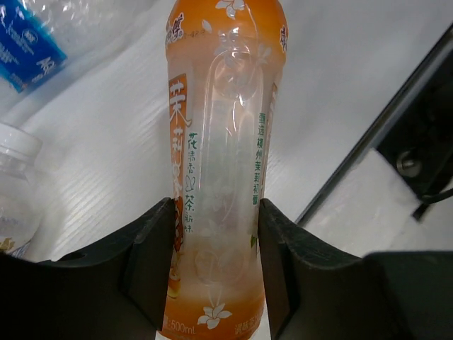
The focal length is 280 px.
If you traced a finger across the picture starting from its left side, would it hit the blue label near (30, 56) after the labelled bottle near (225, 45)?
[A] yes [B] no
B
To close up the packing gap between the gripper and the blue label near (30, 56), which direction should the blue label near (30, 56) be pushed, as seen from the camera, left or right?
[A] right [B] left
A
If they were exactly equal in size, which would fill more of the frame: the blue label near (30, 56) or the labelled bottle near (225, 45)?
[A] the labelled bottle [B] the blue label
A
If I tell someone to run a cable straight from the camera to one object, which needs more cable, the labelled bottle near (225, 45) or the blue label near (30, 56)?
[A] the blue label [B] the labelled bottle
A
